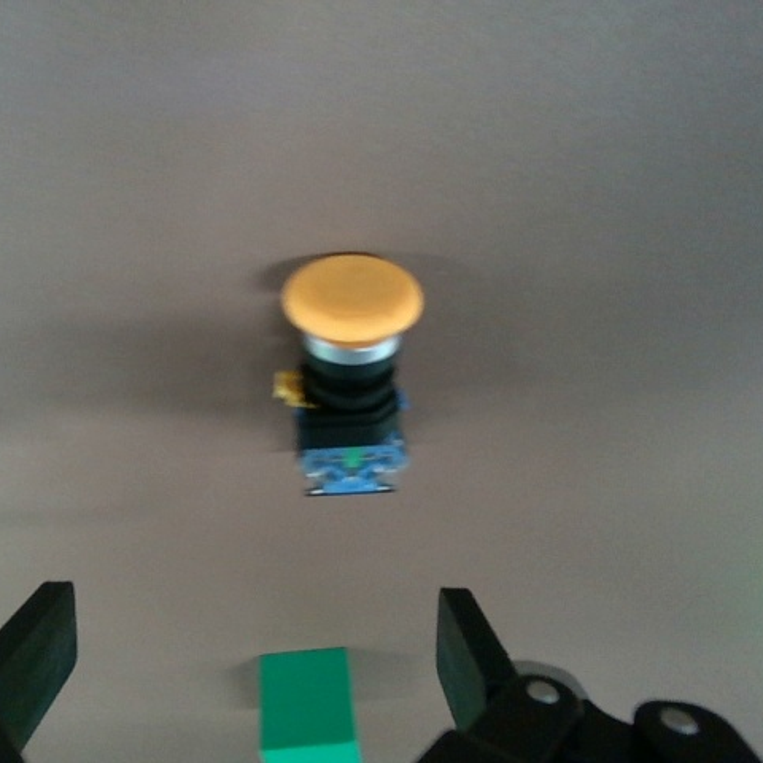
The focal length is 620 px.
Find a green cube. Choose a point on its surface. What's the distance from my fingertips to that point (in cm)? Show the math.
Where the fingertips would meet: pixel (257, 621), depth: about 16.4 cm
Green cube: pixel (305, 717), depth: about 31.4 cm
Forward = object depth - fingertip depth = 31.4 - 16.4 = 15.0 cm
Right of the fingertips: about 1.5 cm
Down from the fingertips: about 10.7 cm
Distance = sqrt(forward^2 + right^2 + down^2) = sqrt(15.0^2 + 1.5^2 + 10.7^2) = 18.5 cm
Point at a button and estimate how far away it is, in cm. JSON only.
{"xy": [350, 377], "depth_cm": 18.6}
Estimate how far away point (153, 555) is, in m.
0.280
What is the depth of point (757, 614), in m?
0.332
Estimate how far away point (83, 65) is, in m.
0.154
